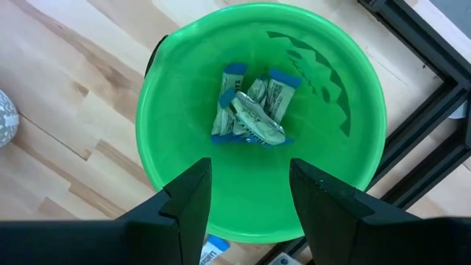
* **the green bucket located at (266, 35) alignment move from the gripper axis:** 1 cm right, then 6 cm up
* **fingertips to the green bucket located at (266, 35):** 11 cm
